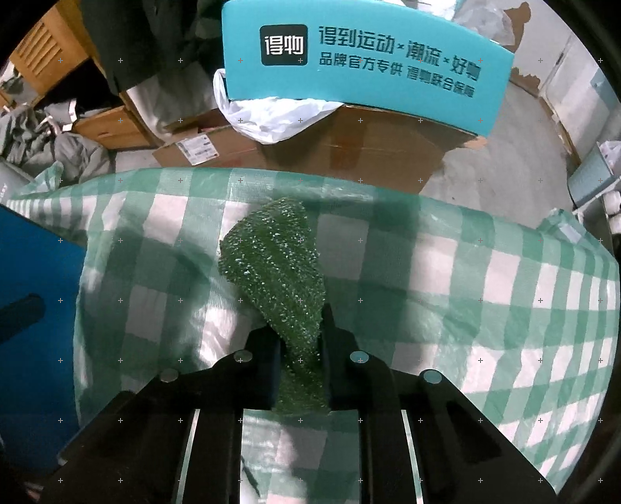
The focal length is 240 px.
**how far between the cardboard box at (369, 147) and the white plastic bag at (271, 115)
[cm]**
15.8 centimeters

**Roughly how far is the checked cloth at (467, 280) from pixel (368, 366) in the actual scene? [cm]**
10.3 centimeters

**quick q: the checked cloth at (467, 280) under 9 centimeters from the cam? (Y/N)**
N

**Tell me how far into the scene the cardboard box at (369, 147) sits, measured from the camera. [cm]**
33.2 centimeters

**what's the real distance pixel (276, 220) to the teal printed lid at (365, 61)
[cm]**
22.5 centimeters

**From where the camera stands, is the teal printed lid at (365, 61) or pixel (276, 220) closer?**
Pixel (276, 220)

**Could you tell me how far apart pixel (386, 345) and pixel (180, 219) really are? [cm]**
15.5 centimeters

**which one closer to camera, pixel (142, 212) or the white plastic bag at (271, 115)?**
Pixel (142, 212)

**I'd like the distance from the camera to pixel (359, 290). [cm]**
13.8 centimeters

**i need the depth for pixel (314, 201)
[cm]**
14.0 centimeters

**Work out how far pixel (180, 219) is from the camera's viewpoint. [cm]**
14.4 centimeters

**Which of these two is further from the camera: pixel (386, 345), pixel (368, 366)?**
Pixel (386, 345)

